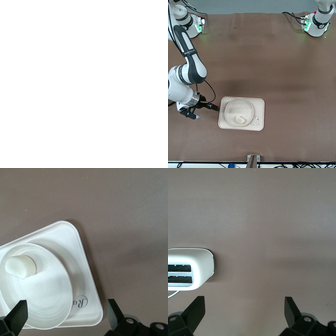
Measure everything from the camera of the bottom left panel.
TCP lateral offset to the plate located at 40,290 = 7 cm left
the bun located at 20,265 offset from gripper (L/R) = 11 cm left
Gripper-view vertical move to the tray located at 82,269 = up
fingers to the bun located at 20,265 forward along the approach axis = 13 cm
